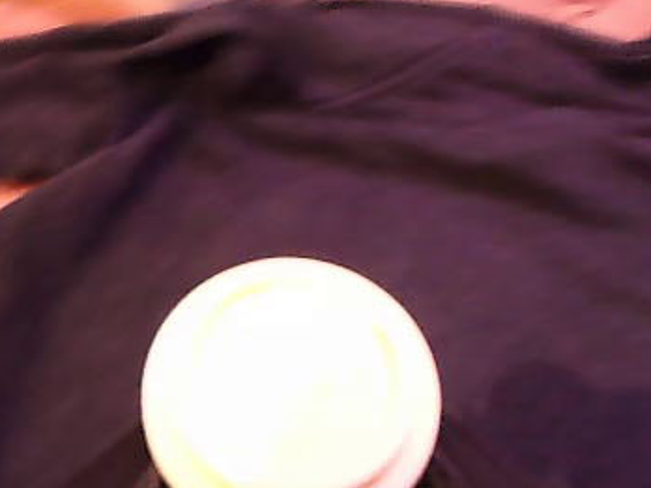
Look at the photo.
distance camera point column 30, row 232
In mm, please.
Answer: 327 millimeters.
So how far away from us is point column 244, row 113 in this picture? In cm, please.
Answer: 39.3 centimeters.
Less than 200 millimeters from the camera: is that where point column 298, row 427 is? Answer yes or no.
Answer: Yes.
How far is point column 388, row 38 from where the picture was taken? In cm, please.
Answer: 40.7 centimeters.
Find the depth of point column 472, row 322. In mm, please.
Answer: 346 millimeters.
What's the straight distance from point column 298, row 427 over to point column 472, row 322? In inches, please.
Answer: 10.0 inches.
